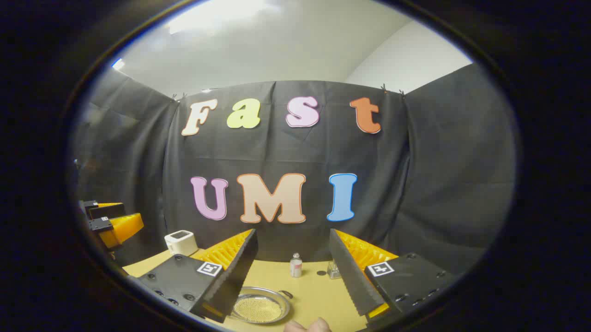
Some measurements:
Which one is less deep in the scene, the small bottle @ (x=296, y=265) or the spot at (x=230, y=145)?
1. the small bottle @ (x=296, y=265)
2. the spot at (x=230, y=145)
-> 1
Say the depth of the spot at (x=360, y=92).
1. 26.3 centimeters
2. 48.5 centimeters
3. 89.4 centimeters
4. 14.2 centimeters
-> 3
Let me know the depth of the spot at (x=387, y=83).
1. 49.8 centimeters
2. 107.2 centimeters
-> 2
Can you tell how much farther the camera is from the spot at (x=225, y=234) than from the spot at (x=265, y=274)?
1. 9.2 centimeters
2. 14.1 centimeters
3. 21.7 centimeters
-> 2
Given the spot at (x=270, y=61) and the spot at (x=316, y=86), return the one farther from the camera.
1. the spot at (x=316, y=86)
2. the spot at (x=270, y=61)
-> 2
